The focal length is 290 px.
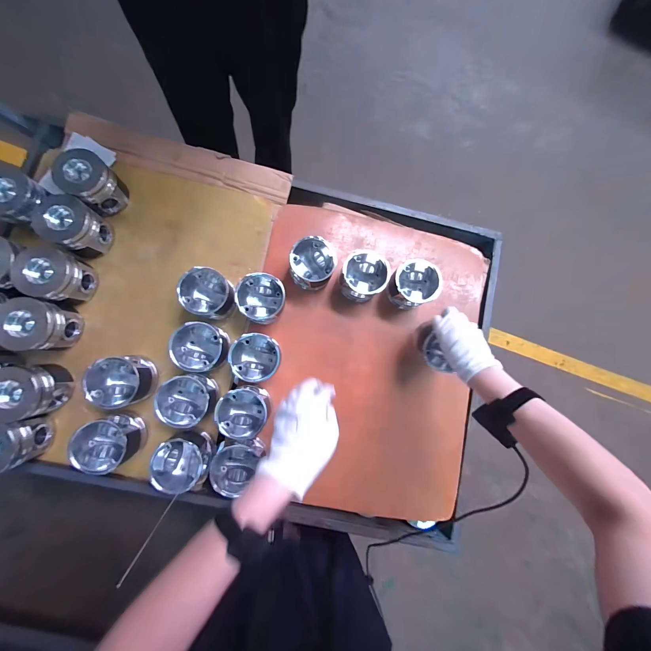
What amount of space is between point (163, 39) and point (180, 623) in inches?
38.67

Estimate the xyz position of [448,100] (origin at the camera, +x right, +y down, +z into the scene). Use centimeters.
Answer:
(64.0, -117.1, 150.5)

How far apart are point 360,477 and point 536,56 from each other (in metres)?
2.080

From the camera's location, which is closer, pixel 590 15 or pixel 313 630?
pixel 313 630

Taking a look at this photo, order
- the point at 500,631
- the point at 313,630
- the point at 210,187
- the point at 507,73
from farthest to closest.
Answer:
the point at 507,73
the point at 500,631
the point at 210,187
the point at 313,630

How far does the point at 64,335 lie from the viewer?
562mm

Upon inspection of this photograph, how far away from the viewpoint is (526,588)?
1.193 meters

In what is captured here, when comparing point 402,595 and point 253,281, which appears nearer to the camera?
point 253,281

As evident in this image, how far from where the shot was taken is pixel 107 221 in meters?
0.625

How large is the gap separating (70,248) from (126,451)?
0.406 meters

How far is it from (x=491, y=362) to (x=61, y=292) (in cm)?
78.8

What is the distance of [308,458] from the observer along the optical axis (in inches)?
14.37

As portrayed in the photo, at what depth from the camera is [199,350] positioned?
589mm

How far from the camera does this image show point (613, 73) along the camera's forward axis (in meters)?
1.524

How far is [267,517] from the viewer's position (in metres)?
0.323

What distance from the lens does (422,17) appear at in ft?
4.880

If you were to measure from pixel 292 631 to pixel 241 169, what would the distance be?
2.862 ft

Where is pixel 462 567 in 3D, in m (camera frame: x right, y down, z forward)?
(0.573, 1.009, 1.205)

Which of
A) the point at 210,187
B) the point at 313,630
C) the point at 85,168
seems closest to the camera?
the point at 313,630

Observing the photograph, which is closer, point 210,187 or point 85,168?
point 85,168

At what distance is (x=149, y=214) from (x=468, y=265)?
74.0cm

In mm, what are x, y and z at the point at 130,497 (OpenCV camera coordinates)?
(-732, 648, 1087)

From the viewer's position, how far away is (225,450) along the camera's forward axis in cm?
54.7
